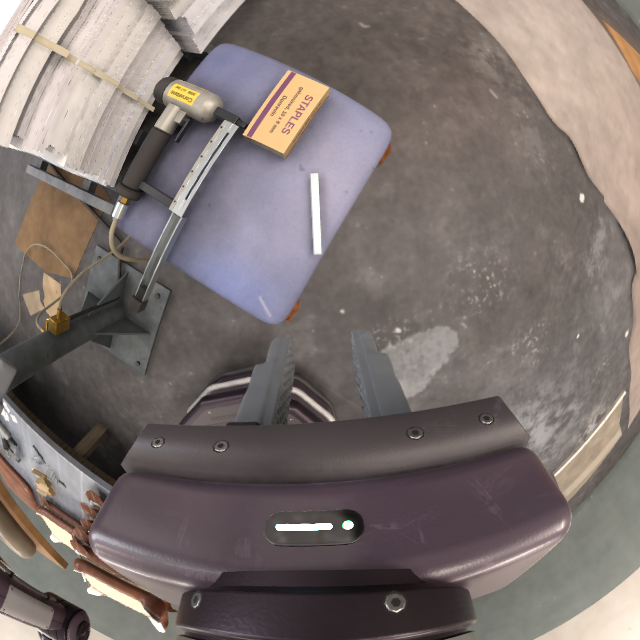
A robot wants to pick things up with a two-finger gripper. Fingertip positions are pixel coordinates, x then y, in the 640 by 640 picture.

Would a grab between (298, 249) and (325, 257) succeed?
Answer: No

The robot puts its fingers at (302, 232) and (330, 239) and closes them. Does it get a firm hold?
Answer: Yes

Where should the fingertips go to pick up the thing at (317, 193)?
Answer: [[304, 213], [328, 212]]

